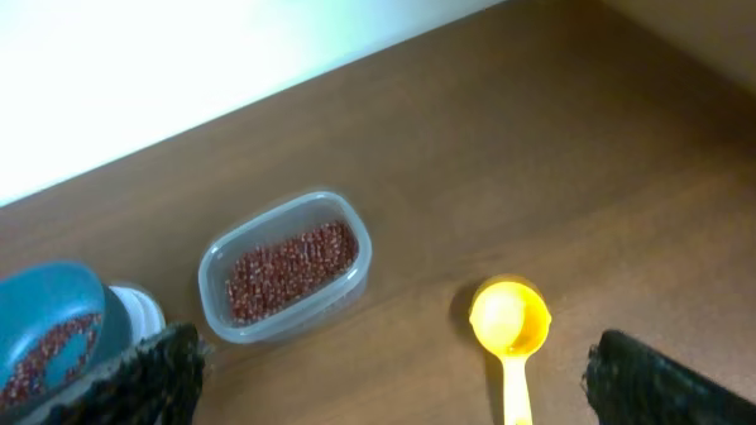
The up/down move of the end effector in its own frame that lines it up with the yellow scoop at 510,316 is 18.8 cm down.
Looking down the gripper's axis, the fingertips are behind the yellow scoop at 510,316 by 22.8 cm.
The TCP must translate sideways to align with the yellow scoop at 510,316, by 9.9 cm to the right.
